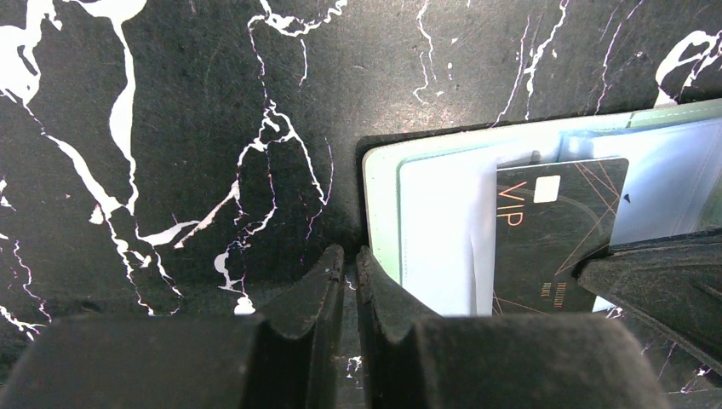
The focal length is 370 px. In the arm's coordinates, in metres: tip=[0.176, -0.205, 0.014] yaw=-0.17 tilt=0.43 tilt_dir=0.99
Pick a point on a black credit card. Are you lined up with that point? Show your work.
Black credit card: at (558, 199)
Going straight down, the gripper lands at: (348, 250)
Gap right in the image ≈ 0.080 m
Gap up in the image ≈ 0.022 m
Image right, in the arm's axes = (cos(yaw), sin(yaw)) = (cos(-0.17), sin(-0.17)) = (0.986, -0.169)
Image up, in the arm's axes = (-sin(yaw), cos(yaw)) = (0.169, 0.986)
Move = gap right * image right + gap up * image up = 0.080 * (0.986, -0.169) + 0.022 * (0.169, 0.986) = (0.083, 0.008) m
Target = tip + move = (0.176, -0.205) + (0.083, 0.008) = (0.259, -0.197) m
Length of the move = sqrt(0.083^2 + 0.008^2) = 0.083 m
Lined up (within 0.02 m)? 0.083 >= 0.02, so no
